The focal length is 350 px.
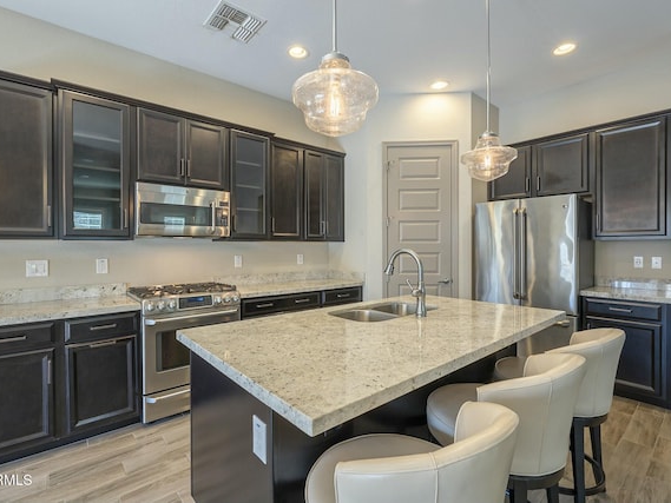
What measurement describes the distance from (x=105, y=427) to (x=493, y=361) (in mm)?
2649

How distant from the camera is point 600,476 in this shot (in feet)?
6.14

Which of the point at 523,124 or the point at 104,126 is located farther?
the point at 523,124

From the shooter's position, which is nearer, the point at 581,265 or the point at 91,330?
the point at 91,330

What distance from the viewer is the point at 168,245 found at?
129 inches

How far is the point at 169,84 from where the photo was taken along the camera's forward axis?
3.28 meters

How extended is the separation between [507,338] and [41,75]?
3.65 meters

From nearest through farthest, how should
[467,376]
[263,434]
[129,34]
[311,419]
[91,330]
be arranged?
[311,419] < [263,434] < [467,376] < [91,330] < [129,34]

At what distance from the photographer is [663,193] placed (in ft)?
10.1

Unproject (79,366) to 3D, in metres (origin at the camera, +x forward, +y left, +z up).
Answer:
(2.27, 1.71, -0.77)

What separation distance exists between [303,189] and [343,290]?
125cm

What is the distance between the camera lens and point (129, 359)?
97.5 inches

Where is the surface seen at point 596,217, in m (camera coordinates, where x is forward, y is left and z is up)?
(3.42, -2.48, 0.33)

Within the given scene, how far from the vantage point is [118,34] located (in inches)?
111

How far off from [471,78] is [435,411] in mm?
3433

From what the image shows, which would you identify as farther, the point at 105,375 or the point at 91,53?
the point at 91,53

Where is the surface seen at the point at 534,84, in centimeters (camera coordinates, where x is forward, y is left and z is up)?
(384, -214, 181)

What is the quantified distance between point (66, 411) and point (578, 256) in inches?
165

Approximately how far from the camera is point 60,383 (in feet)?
7.21

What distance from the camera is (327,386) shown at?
3.32 ft

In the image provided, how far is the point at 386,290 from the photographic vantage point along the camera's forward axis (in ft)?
13.3

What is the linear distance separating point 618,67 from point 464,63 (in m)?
1.62

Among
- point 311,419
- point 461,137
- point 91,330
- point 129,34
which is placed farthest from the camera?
point 461,137
